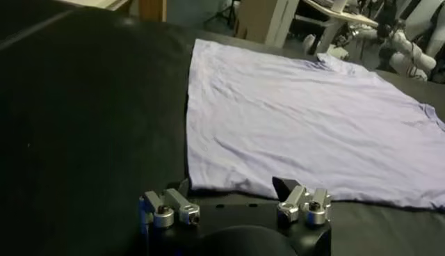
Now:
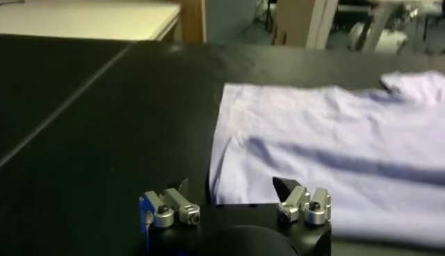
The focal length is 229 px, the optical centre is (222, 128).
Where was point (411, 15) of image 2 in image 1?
[354, 34]
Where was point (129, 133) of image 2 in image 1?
[59, 107]
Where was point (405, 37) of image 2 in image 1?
[346, 53]
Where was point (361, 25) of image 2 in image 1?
[313, 36]
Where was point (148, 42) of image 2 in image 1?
[97, 9]
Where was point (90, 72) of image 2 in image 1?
[12, 28]
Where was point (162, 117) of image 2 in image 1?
[104, 93]
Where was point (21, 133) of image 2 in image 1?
out of view
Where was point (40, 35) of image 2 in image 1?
out of view
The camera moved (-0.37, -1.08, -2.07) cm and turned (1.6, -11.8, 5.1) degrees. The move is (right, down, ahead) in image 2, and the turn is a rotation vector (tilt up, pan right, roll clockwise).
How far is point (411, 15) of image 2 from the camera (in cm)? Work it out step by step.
Same point in image 1: (354, 34)
Lens distortion: small
Without the rotation = (354, 34) rotated by (-1.6, 11.8, -5.1) degrees = (413, 12)
Shift in y = 12 - 15 = -3 px, too small to triangulate
Estimated depth ≈ 180.6 cm
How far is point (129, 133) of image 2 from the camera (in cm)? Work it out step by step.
Same point in image 1: (59, 107)
Lens distortion: small
Without the rotation = (59, 107) rotated by (-1.6, 11.8, -5.1) degrees = (121, 126)
Shift in x = 121 - 129 = -8 px, too small to triangulate
Estimated depth ≈ 34.8 cm
